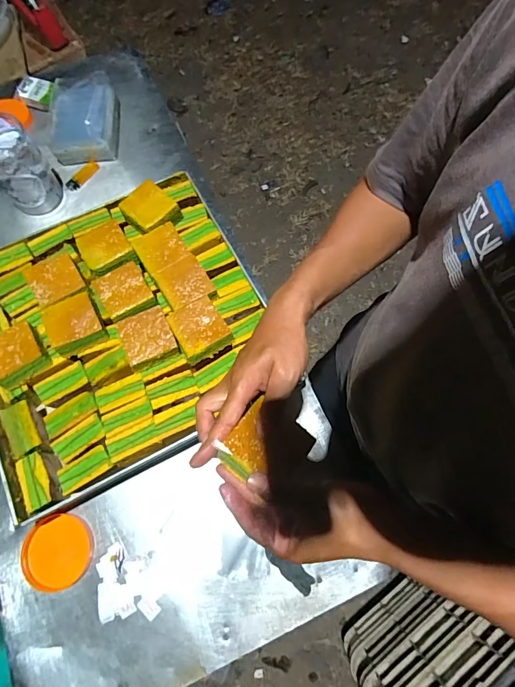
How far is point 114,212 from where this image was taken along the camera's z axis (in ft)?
2.205

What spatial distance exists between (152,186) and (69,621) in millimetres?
665

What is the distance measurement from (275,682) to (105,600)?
962mm

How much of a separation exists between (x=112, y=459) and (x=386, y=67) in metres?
2.251

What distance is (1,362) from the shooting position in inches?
21.50

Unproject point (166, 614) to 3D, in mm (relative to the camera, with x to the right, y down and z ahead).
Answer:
(-127, 378, 536)

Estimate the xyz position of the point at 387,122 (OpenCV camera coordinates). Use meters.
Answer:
(0.612, -1.039, 1.805)

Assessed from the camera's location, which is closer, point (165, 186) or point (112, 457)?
point (112, 457)

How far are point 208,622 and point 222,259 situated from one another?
537mm

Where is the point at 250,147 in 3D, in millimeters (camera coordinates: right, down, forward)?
(-36, -931, 1830)

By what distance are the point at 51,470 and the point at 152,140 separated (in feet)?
2.253

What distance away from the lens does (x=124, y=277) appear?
0.595 meters

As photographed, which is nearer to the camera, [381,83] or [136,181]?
[136,181]

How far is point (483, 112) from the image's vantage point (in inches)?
9.72

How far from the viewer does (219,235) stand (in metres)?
0.658

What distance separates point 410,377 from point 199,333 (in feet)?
1.017

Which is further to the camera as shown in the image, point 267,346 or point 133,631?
point 133,631

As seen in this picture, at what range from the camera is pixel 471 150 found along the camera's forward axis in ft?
0.824

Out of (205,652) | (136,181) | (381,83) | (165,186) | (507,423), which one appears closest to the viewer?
(507,423)

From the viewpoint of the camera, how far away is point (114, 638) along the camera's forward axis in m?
0.525

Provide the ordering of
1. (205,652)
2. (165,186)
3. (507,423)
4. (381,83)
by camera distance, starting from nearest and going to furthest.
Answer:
1. (507,423)
2. (205,652)
3. (165,186)
4. (381,83)

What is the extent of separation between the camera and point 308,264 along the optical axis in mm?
390

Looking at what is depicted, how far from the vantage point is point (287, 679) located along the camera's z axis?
1.173 metres
